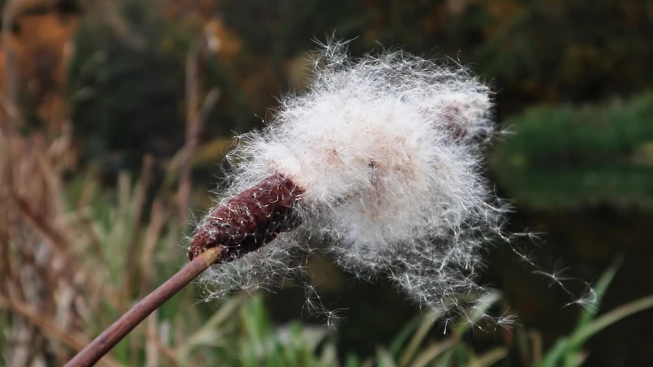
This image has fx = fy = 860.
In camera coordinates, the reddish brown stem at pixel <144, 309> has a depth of 34.6 centimeters.
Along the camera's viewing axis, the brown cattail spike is 39.0 centimeters out.
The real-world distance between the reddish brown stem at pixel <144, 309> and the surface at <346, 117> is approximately 16.6 centimeters.
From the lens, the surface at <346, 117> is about 46.1 centimeters away.
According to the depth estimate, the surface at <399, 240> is 48.4 centimeters from the camera.
